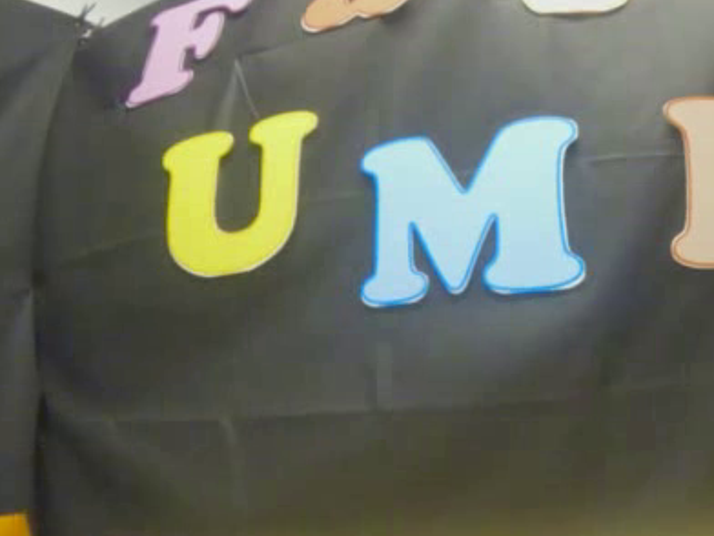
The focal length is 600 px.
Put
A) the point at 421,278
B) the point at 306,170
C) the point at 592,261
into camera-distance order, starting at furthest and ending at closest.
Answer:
the point at 306,170
the point at 421,278
the point at 592,261

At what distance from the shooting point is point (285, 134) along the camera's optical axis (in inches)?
41.71

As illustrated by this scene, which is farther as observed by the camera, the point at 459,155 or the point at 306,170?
the point at 306,170

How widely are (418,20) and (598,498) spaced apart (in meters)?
0.996

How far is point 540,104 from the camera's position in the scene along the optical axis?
34.79 inches

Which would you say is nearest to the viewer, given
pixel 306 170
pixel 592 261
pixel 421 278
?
pixel 592 261

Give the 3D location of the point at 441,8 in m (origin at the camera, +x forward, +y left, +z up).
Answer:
(0.997, -0.087, 0.551)

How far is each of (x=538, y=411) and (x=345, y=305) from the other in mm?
363

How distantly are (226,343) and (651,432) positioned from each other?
2.422 feet

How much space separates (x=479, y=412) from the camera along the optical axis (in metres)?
0.838

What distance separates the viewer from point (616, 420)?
76.4 cm

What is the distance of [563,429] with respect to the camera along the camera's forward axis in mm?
789

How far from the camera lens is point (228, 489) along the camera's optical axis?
3.257ft

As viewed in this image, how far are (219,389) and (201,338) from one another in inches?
4.28

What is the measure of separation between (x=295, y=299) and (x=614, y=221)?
1.726ft

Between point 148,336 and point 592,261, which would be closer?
point 592,261

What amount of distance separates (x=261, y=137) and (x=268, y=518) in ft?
2.488

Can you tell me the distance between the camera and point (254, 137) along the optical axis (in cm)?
108.6

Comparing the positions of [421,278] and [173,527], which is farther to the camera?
[173,527]

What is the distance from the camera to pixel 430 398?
87.1cm

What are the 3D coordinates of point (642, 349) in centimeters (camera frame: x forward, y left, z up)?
(77.1, -41.6, -12.9)

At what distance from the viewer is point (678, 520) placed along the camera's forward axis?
69.8 centimetres

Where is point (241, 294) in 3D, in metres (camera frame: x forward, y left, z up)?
(1.031, 0.208, -0.040)
